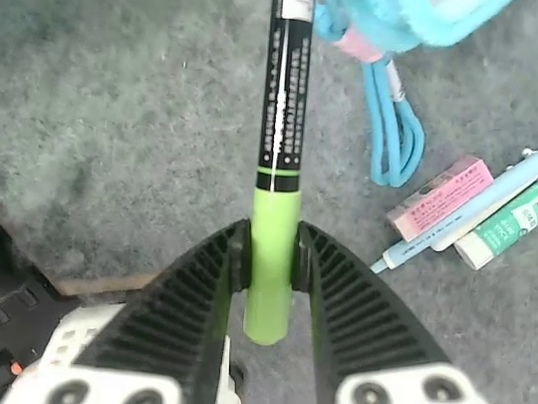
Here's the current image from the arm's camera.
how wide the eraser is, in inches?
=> Around 0.8 inches.
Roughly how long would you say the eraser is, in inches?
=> Around 2.4 inches.
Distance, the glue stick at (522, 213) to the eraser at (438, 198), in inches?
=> Around 1.9 inches.
